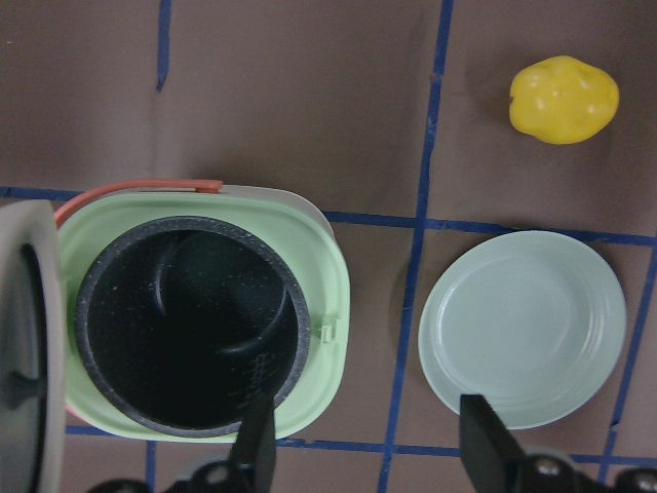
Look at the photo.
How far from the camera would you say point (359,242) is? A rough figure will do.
18 inches
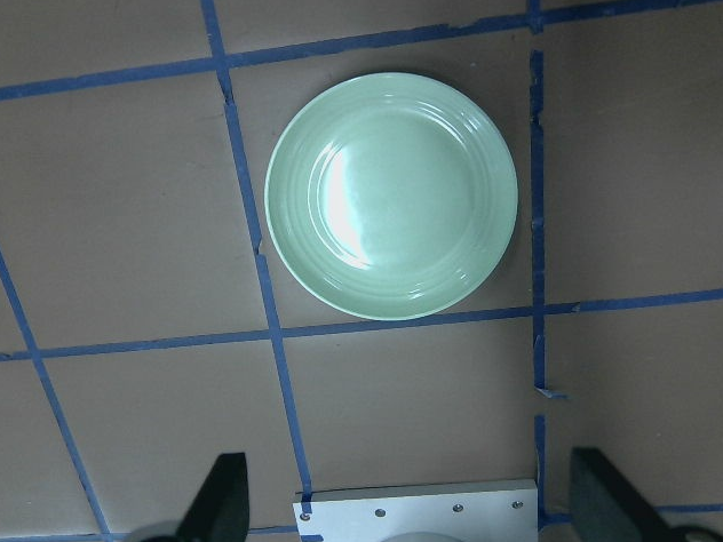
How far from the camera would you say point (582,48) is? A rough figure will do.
15 inches
